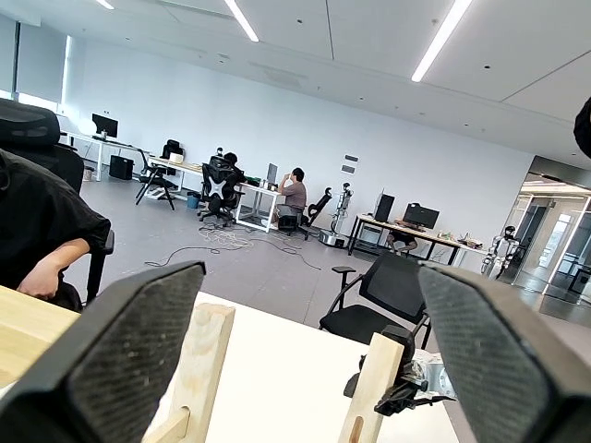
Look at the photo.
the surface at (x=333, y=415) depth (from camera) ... 49.1 cm
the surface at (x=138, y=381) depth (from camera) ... 6.2 cm
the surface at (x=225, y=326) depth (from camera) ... 25.4 cm
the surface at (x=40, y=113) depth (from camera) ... 106.3 cm
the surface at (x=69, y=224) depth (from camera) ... 89.2 cm
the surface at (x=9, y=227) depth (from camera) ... 79.3 cm
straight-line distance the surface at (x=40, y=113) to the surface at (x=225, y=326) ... 137.0 cm
